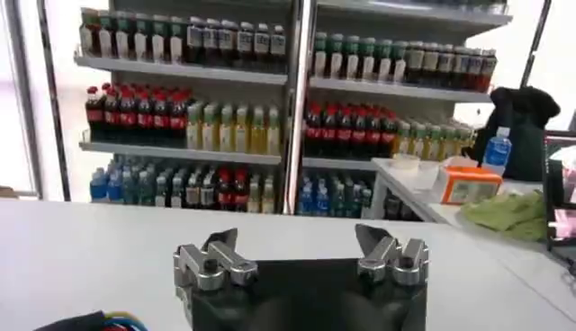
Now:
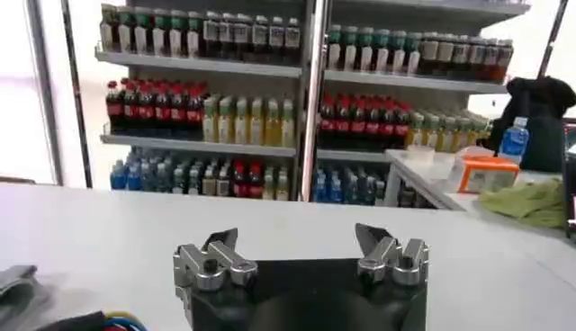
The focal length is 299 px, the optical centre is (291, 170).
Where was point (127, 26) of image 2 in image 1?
[108, 31]
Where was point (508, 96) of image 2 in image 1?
[492, 106]
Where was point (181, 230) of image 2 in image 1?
[149, 247]
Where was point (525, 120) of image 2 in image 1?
[507, 130]
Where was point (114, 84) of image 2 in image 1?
[95, 89]
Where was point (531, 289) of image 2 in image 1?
[511, 308]
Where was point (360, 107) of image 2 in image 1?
[346, 115]
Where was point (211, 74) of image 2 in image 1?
[196, 80]
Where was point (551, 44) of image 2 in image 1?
[533, 53]
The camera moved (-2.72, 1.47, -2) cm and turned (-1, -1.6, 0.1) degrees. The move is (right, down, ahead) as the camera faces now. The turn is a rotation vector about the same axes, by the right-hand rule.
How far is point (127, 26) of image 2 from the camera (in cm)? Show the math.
Same point in image 1: (108, 31)
Lens distortion: small
With the camera's turn undone = (108, 31) rotated by (1, 1.6, -0.1) degrees = (118, 27)
Parallax in x = 118 - 127 = -9 px, too small to triangulate
Estimated depth: about 125.5 cm
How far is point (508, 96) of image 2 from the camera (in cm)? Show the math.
Same point in image 1: (492, 106)
Lens distortion: small
With the camera's turn undone = (492, 106) rotated by (1, 1.6, -0.1) degrees = (505, 99)
Parallax in x = 505 - 508 = -3 px, too small to triangulate
Estimated depth: about 142.2 cm
